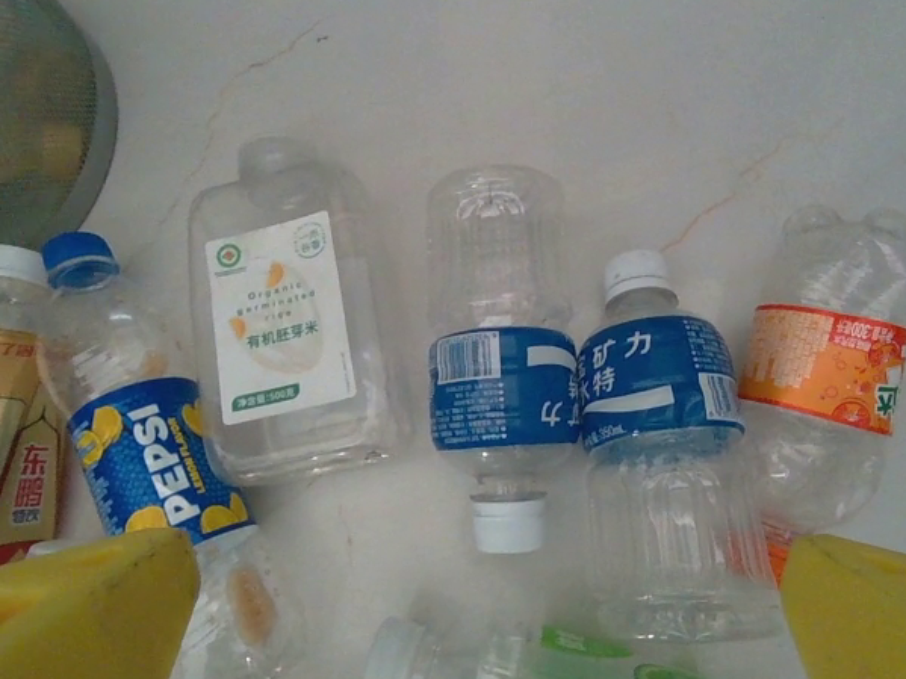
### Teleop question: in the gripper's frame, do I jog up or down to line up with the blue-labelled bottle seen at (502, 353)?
down

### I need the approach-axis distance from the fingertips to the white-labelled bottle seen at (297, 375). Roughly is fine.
150 millimetres

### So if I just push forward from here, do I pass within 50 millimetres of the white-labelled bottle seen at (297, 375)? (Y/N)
N

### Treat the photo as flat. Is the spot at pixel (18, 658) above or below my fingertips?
below

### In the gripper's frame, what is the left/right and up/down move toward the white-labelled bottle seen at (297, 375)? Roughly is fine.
left by 81 millimetres; down by 51 millimetres

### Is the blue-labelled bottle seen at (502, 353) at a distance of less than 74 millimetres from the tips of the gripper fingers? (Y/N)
N

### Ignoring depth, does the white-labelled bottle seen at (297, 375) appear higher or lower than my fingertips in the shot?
higher

